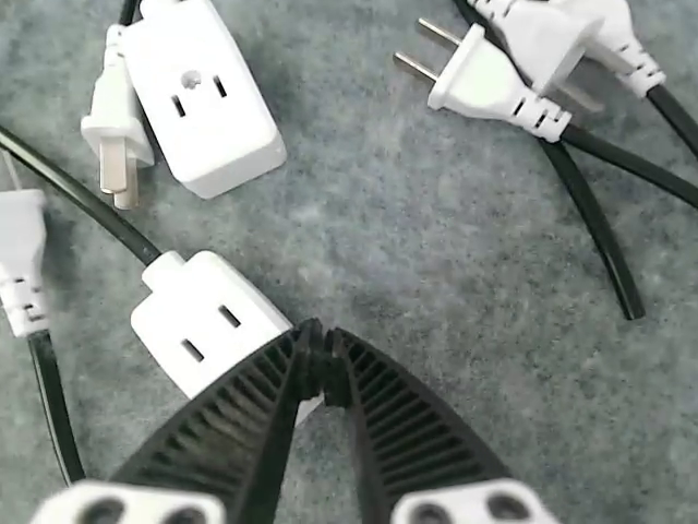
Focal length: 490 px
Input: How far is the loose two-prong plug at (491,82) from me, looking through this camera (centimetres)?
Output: Its depth is about 13.8 cm.
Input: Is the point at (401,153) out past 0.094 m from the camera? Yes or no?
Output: yes
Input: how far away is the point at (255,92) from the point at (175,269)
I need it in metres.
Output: roughly 0.051 m
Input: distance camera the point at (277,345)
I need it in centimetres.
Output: It's 11.3 cm away.
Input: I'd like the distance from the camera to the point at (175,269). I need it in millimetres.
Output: Approximately 129 mm.
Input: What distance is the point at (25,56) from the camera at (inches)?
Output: The depth is 5.9 in.
